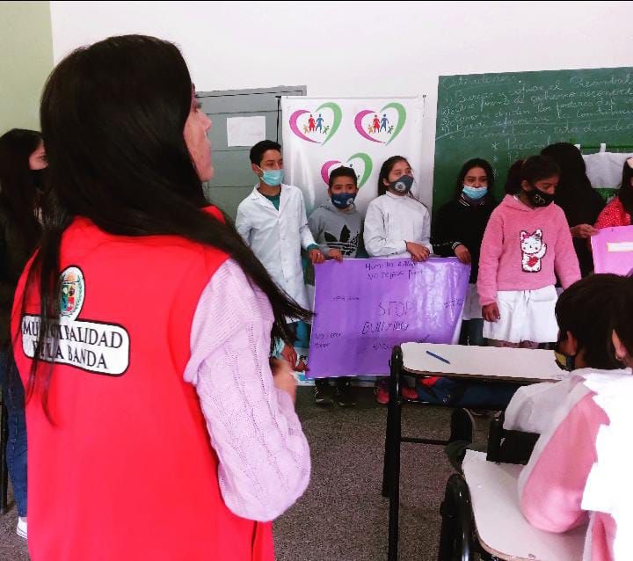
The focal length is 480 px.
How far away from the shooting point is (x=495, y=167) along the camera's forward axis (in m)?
3.32

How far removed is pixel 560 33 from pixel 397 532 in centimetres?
318

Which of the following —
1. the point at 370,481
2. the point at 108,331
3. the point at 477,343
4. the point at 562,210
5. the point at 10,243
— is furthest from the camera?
the point at 477,343

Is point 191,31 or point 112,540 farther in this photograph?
point 191,31

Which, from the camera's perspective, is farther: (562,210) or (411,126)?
(411,126)

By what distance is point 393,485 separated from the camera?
1701 millimetres

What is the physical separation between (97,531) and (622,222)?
3.02 m

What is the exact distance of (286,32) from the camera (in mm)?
3459

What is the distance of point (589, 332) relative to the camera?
1.21 meters

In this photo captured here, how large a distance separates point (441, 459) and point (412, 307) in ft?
3.06

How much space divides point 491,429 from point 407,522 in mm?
936

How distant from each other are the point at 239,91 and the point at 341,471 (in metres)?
2.77

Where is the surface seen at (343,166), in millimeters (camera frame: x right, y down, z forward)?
(185, -784, 3285)

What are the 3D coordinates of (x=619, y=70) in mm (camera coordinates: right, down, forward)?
(1969, -1363, 3102)

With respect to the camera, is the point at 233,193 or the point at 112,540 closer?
the point at 112,540

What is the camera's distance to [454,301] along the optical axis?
2.99m

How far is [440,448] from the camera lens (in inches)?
101

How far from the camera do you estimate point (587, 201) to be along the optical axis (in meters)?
2.96

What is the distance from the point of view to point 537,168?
2520 mm

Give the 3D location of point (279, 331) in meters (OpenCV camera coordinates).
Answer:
(-0.06, 0.08, 0.77)

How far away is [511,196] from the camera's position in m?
2.67

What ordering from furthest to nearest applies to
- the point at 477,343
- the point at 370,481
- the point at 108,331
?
the point at 477,343
the point at 370,481
the point at 108,331

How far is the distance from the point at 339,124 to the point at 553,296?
178 cm
